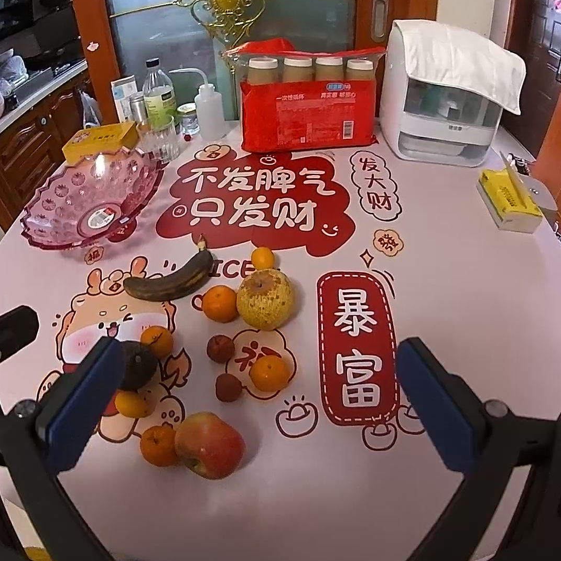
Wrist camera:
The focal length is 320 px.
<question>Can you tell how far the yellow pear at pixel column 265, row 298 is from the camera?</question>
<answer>Roughly 34.7 centimetres from the viewpoint.</answer>
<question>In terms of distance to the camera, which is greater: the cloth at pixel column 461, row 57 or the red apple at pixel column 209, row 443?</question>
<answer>It's the cloth.</answer>
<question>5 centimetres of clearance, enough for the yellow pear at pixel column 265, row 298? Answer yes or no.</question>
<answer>No</answer>
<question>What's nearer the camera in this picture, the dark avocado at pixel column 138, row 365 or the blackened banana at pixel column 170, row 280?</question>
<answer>the dark avocado</answer>
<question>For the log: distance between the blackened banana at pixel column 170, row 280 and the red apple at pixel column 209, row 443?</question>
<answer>~22.2 centimetres</answer>
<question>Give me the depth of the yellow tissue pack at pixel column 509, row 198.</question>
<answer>Roughly 45.5 centimetres from the viewpoint.</answer>
